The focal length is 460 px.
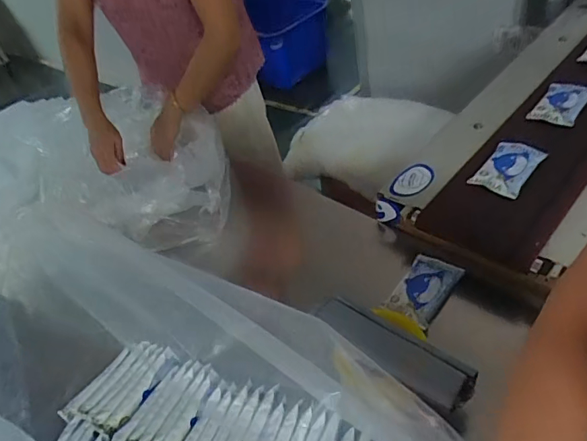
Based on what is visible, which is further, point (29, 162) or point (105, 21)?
point (29, 162)

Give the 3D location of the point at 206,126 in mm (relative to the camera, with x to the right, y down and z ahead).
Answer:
(-207, -225, 1117)

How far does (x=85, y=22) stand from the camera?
44.53 inches

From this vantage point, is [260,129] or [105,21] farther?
[260,129]

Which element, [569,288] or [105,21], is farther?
[105,21]

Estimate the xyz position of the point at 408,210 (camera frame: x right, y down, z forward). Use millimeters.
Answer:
(212, -19, 833)

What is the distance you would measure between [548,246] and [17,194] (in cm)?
127.2

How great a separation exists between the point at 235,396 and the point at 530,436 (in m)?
0.41

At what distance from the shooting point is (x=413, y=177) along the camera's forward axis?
87.7 centimetres

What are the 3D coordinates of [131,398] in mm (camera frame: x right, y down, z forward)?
(-236, 260, 661)

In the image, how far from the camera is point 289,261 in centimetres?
150.0

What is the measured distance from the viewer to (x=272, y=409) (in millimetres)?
605

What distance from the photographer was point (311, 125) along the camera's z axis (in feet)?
4.96

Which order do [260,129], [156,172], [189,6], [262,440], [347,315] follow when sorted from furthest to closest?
1. [260,129]
2. [189,6]
3. [156,172]
4. [347,315]
5. [262,440]

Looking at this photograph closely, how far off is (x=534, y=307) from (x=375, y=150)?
2.483ft

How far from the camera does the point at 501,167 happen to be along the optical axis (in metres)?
0.83

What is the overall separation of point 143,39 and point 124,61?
154mm

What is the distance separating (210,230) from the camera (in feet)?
3.23

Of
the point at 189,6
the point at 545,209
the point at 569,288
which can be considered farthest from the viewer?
the point at 189,6

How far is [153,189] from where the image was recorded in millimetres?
936

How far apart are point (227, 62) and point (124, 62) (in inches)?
9.96

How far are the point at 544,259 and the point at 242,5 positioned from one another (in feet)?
2.69

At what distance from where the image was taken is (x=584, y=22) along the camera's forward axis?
47.18 inches
